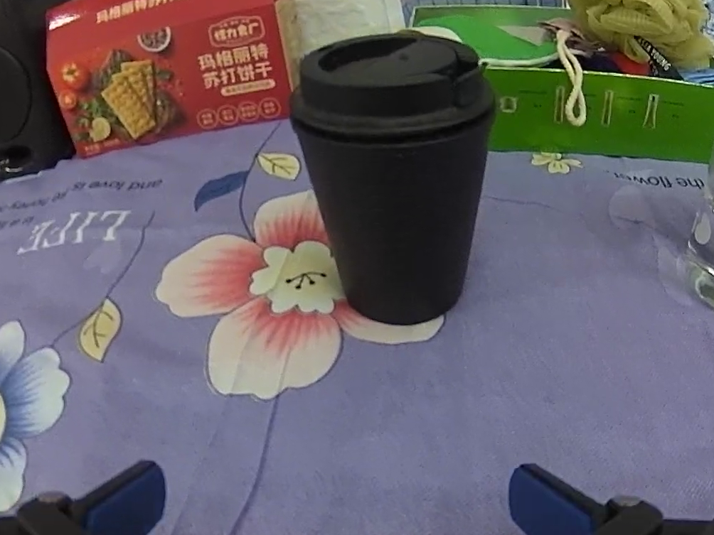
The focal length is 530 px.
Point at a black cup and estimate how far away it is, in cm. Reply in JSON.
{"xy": [394, 179], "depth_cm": 19.4}
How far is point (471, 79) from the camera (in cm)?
17.8
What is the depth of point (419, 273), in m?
0.24
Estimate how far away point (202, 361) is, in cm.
25.0
